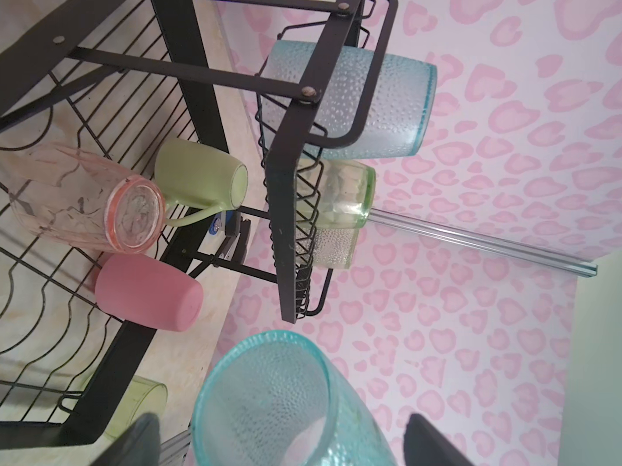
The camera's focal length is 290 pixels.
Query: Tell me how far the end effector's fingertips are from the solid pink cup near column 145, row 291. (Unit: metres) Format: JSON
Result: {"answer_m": 0.282}
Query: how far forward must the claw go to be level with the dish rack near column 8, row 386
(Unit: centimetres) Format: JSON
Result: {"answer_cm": 15.6}
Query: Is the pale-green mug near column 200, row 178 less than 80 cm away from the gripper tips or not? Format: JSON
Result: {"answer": true}
